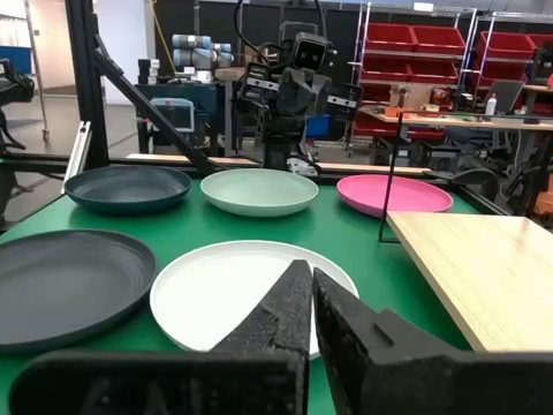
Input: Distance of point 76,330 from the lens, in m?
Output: Approx. 0.282 meters.
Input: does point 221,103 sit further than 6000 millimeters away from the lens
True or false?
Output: False.
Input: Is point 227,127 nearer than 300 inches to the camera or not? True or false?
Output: True.
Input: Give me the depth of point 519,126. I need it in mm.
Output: Approx. 2884 millimeters.
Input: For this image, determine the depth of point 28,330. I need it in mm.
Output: Approx. 299 millimeters.
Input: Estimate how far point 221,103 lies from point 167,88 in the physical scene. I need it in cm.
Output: Approx. 43.0 centimeters.
